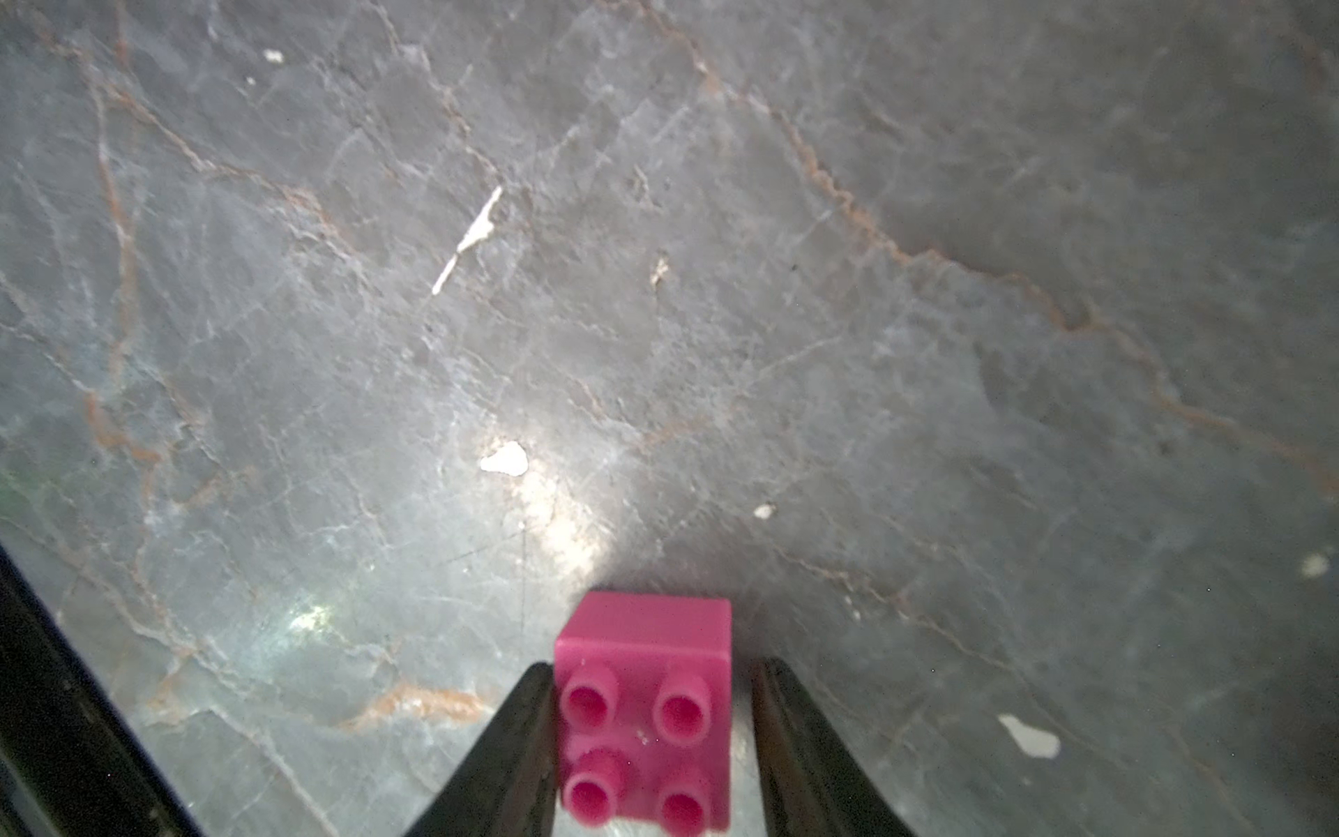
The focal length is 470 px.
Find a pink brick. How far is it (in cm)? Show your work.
Pixel: (639, 649)
Opposite edges: (559, 714), (730, 714)
Size in pixels = 730 − 559 = 171 px
True size ≈ 3.0 cm
Distance = focal length × true size / size in pixels = 470 × 3.0 / 171 = 8.2 cm
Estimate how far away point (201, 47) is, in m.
0.106
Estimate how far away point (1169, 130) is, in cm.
7.8
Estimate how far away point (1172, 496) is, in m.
0.082
